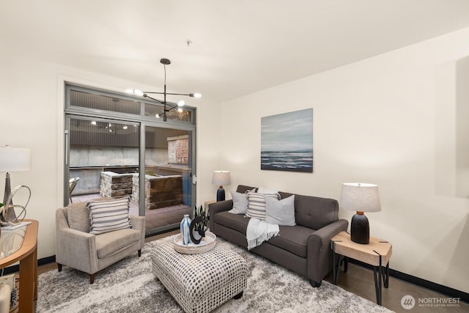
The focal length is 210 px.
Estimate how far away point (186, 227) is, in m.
2.242
